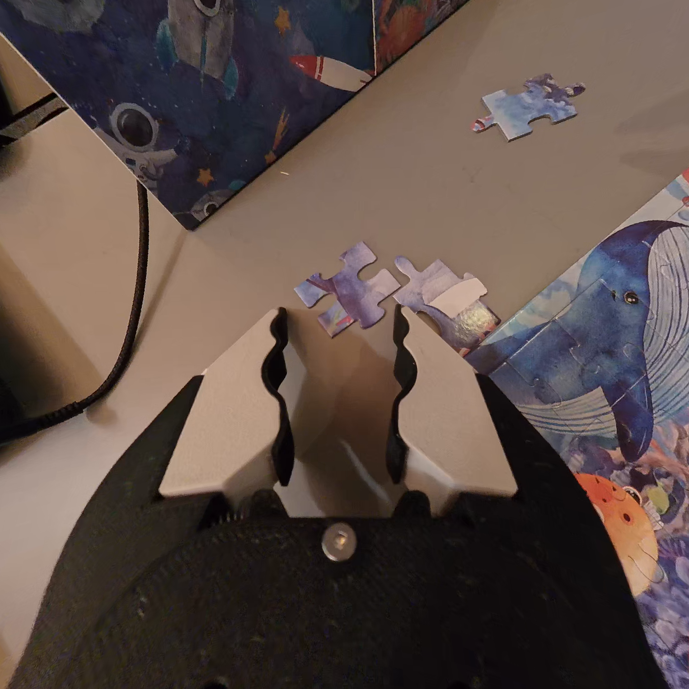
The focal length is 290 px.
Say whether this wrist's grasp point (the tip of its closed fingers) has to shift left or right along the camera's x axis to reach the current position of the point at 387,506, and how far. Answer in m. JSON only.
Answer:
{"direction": "right", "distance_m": 0.020}

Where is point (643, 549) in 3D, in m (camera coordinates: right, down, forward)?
(0.131, 0.090, 0.126)

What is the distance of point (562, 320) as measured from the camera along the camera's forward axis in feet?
0.487

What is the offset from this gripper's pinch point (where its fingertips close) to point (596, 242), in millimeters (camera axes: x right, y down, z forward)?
(136, -41, 4)

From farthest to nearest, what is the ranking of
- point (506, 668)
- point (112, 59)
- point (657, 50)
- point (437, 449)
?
point (657, 50)
point (112, 59)
point (437, 449)
point (506, 668)

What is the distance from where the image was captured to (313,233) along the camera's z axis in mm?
161

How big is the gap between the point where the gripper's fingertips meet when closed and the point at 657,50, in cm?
26.1

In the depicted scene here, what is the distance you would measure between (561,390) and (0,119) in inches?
14.21

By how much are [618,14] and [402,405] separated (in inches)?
11.87

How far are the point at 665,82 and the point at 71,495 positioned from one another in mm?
399

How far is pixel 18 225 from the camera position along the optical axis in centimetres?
16.4

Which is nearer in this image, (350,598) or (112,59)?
(350,598)

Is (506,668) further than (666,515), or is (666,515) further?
(666,515)

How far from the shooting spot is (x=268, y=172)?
0.556 ft

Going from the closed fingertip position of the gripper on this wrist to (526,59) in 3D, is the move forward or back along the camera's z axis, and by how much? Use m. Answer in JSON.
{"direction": "forward", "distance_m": 0.029}

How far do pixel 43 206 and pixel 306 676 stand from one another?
244 millimetres

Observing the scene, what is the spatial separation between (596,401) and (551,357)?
0.093ft

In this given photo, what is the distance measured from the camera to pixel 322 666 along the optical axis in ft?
0.124

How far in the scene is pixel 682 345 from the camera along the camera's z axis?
5.68 inches

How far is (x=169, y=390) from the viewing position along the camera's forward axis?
145 millimetres

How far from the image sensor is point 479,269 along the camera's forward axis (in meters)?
0.155

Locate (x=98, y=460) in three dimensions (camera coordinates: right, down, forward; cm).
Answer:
(-11.7, 5.5, 13.8)

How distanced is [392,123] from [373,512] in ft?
0.706

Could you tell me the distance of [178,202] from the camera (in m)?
0.146

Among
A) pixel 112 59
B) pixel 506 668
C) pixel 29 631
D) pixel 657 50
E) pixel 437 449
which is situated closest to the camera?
pixel 506 668

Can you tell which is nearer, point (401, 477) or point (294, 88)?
point (401, 477)

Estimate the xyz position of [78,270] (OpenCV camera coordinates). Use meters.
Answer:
(-0.145, -0.041, 0.158)
